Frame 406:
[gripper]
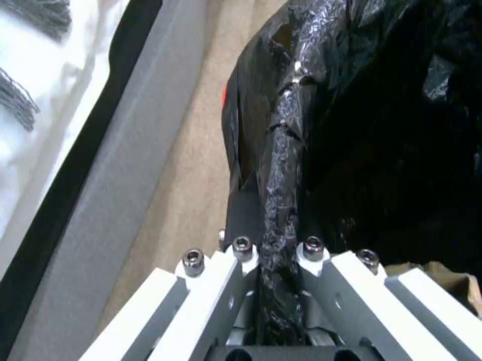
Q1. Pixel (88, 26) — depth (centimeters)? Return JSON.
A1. {"estimate_cm": 30.6}

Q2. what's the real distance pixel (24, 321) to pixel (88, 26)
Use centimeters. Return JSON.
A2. {"estimate_cm": 30.4}

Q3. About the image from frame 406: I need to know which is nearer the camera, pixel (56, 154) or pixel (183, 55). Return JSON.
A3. {"estimate": "pixel (56, 154)"}

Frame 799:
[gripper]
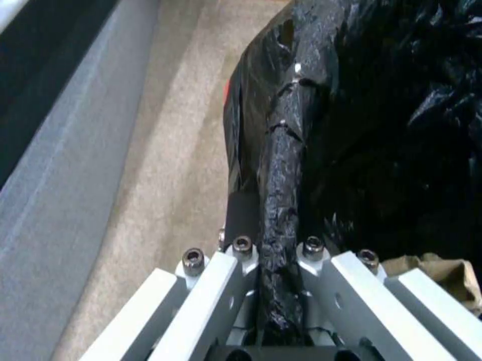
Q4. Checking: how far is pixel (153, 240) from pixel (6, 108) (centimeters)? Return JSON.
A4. {"estimate_cm": 26.4}

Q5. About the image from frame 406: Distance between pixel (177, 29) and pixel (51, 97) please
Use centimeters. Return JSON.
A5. {"estimate_cm": 39.2}

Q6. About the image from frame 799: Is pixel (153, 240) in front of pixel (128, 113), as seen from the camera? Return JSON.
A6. {"estimate": true}

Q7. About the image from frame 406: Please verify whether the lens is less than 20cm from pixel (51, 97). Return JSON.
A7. {"estimate": false}

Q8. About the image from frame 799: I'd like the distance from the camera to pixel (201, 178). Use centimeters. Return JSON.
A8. {"estimate_cm": 53.1}

